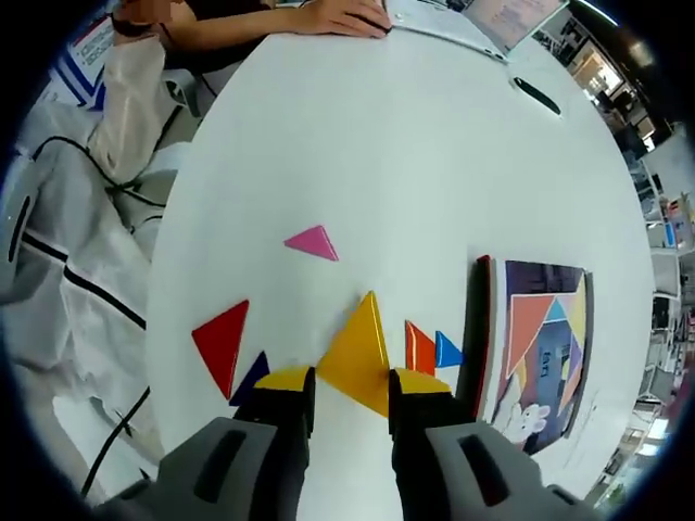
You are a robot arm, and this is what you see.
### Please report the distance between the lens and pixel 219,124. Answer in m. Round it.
0.18 metres

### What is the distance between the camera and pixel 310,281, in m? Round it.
0.15 metres

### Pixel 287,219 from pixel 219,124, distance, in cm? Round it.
14 centimetres

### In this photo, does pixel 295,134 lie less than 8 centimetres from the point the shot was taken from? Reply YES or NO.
NO

